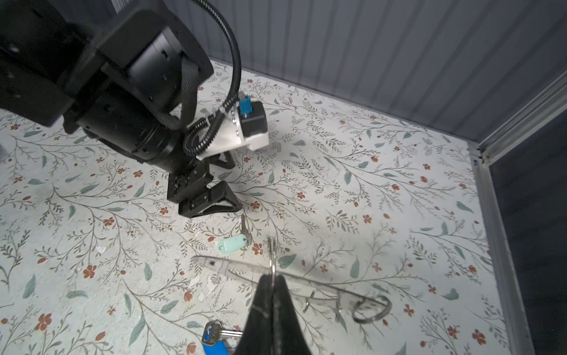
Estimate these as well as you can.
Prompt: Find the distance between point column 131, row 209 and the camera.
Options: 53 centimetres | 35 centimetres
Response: 35 centimetres

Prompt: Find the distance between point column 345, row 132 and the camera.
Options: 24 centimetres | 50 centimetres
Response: 50 centimetres

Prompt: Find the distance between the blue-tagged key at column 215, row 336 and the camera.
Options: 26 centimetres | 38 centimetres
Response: 26 centimetres

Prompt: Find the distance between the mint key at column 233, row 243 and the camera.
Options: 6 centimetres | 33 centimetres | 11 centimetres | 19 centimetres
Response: 33 centimetres

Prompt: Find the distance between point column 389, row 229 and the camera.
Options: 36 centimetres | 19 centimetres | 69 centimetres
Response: 36 centimetres

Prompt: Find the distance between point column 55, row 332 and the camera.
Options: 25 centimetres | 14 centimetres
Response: 25 centimetres

